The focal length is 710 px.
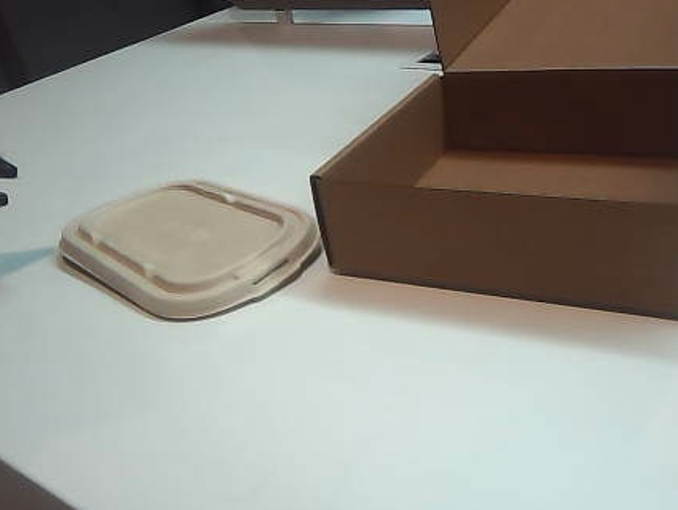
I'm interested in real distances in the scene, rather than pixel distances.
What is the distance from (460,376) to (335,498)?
8.4cm

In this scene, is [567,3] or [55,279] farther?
[567,3]

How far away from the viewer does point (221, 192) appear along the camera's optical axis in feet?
1.680

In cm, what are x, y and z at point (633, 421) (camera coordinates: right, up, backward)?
(12.0, -6.8, -28.5)

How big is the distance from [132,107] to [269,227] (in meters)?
0.403

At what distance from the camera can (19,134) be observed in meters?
0.780

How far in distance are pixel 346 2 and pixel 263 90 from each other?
0.241m

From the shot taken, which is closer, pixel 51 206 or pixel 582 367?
pixel 582 367

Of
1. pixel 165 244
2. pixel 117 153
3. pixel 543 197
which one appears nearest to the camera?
pixel 543 197

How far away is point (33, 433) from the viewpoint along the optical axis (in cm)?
34.7

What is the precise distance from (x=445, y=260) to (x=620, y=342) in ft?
0.313

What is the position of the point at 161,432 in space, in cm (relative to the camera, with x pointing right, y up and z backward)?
(-8.1, -8.1, -33.1)

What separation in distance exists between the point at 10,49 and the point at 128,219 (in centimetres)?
60.6

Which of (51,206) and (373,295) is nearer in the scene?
(373,295)

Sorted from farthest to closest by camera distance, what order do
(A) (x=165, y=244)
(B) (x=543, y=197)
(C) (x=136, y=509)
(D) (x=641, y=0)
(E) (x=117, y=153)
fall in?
(E) (x=117, y=153), (D) (x=641, y=0), (A) (x=165, y=244), (B) (x=543, y=197), (C) (x=136, y=509)

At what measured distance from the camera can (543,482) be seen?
266 millimetres

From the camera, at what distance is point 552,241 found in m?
0.332

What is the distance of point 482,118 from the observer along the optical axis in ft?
1.701

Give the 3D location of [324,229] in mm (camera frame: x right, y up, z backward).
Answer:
(-8, 15, -405)

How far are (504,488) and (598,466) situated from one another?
0.038m

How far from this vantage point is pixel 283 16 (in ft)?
3.450

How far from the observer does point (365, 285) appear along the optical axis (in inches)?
16.04

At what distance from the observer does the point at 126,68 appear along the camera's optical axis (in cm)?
95.8
